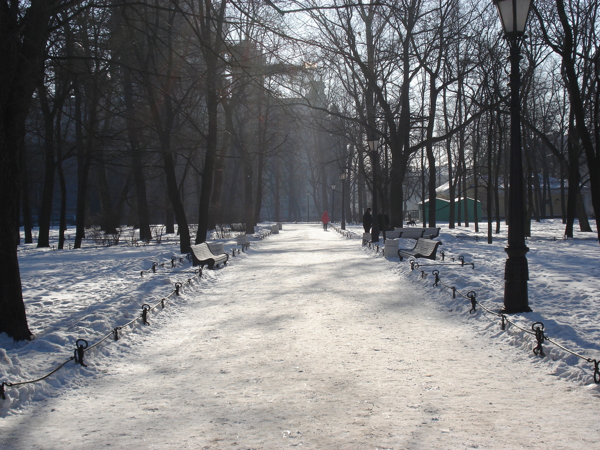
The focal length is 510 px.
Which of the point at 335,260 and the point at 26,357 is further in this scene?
the point at 335,260

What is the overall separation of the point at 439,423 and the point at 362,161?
30.7 m

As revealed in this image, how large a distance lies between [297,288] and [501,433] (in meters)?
6.62

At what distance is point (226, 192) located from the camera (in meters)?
57.1

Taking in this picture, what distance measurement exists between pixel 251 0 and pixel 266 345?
15.3 feet

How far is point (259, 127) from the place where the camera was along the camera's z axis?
33250 mm

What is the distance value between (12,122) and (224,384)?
12.9 feet

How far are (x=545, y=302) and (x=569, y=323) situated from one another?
4.46ft

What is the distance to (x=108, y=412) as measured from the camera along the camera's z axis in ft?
13.2

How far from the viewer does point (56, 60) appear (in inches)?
288

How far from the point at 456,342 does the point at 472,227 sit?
39936mm

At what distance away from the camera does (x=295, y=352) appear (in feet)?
18.1

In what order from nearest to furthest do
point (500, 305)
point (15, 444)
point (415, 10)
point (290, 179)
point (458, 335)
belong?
point (15, 444) < point (458, 335) < point (500, 305) < point (415, 10) < point (290, 179)

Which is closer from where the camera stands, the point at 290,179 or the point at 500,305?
the point at 500,305

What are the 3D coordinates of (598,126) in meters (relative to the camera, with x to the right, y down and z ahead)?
(8.10, -2.68, 13.73)

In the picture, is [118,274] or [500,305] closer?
[500,305]

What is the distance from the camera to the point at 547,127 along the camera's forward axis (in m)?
34.7

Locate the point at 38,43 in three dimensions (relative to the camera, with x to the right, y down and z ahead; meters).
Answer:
(-3.10, -2.15, 5.98)

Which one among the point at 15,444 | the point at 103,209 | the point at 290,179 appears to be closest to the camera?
the point at 15,444

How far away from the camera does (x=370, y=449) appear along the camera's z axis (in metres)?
3.27

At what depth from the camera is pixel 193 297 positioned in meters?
9.25

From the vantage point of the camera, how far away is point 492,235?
95.9ft

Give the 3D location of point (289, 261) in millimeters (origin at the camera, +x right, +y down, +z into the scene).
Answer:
(-312, 1104, 15406)
